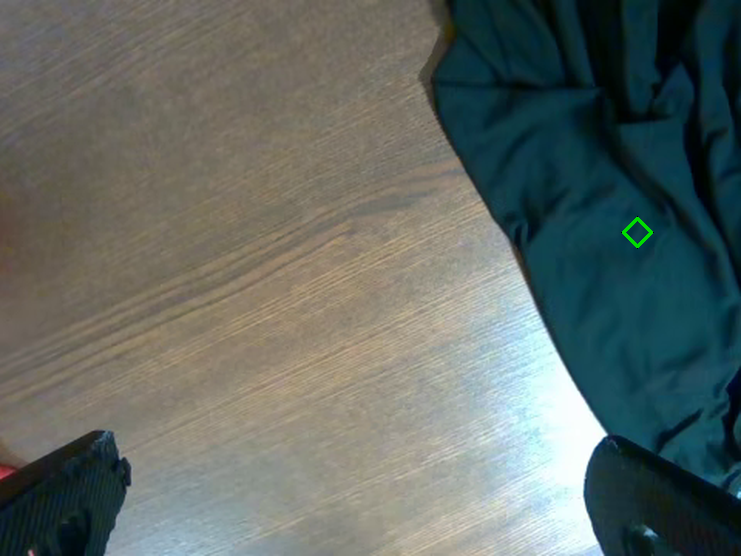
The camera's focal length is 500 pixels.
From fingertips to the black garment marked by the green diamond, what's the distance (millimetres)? 313 millimeters
